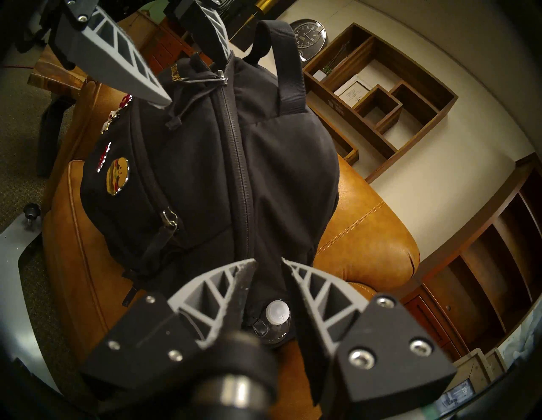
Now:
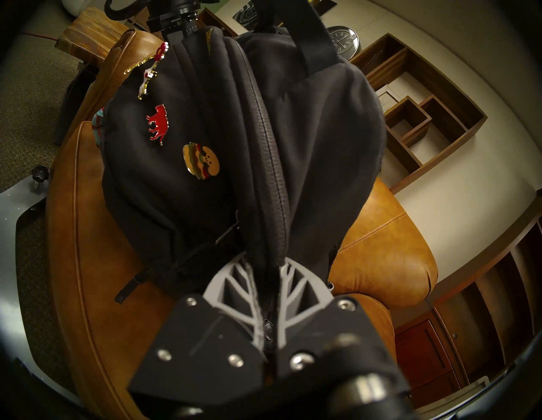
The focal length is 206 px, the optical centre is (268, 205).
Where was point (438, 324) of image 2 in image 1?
[429, 298]
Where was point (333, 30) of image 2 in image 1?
[300, 23]
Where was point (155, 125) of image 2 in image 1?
moved
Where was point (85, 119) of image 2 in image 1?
[71, 157]
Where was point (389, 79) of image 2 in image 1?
[359, 69]
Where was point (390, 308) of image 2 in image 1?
[379, 290]
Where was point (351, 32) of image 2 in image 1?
[317, 25]
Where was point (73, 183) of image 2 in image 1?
[75, 226]
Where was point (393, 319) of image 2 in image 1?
hidden
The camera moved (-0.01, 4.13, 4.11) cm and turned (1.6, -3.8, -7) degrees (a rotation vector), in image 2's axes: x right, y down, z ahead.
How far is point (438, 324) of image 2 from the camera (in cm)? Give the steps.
Same point in image 1: (429, 298)
Lens distortion: too large to triangulate
Depth by eye ≈ 99.1 cm
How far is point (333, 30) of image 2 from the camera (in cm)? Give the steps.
Same point in image 1: (300, 23)
Lens distortion: too large to triangulate
Depth by eye ≈ 198.5 cm
